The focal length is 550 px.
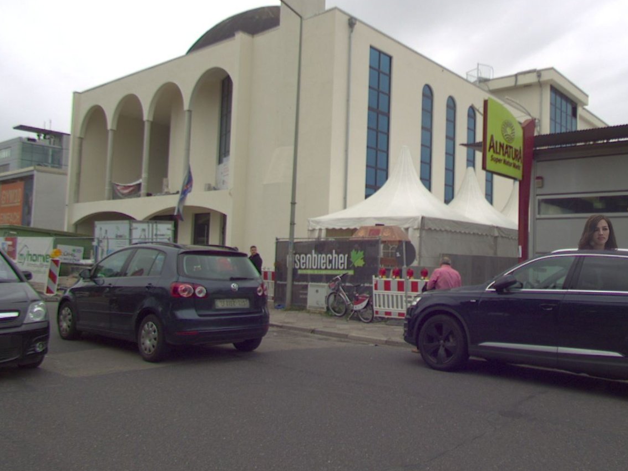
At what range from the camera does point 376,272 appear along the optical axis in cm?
1411

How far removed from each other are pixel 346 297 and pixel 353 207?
1058 cm

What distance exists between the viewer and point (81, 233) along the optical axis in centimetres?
3921

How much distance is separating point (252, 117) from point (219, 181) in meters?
5.22

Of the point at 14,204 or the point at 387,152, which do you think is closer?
the point at 387,152

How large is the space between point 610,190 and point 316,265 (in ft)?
27.6

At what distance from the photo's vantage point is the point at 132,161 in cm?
4169

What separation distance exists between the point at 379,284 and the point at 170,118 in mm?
30646

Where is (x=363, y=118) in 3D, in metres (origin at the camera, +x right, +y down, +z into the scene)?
(2.22, -5.08, 24.54)

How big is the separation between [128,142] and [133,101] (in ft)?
18.7

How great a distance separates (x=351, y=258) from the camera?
14645mm

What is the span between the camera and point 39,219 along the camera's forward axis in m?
42.9

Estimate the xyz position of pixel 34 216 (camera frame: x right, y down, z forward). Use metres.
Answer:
(-19.93, -1.42, 42.72)

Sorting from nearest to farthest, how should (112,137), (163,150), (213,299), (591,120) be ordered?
(213,299)
(112,137)
(163,150)
(591,120)

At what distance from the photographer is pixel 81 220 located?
37.9 m

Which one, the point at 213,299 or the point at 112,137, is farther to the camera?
the point at 112,137

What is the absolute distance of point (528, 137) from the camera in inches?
559

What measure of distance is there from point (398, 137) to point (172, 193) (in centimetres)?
1459

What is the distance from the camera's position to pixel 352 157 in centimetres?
2406

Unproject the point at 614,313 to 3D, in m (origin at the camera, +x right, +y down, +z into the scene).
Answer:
(3.36, 0.85, 5.84)

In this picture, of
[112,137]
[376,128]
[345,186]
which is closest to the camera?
[345,186]

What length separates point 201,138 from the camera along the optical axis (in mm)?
32044

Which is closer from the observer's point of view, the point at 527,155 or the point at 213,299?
the point at 213,299
